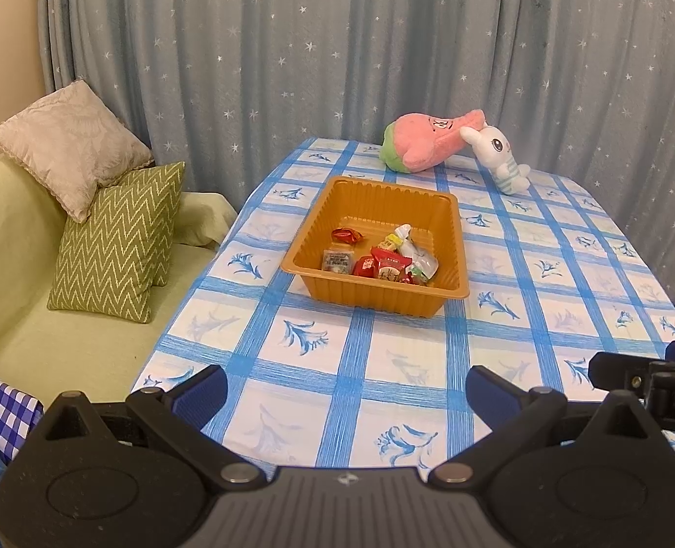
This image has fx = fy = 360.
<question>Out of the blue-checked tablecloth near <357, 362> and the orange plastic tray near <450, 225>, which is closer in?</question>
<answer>blue-checked tablecloth</answer>
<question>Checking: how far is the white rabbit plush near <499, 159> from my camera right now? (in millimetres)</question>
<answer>698</answer>
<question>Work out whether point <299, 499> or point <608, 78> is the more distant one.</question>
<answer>point <608, 78></answer>
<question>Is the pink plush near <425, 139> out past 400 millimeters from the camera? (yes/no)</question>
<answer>yes</answer>
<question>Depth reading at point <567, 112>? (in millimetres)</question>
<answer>844</answer>
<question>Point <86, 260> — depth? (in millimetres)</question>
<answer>823</answer>
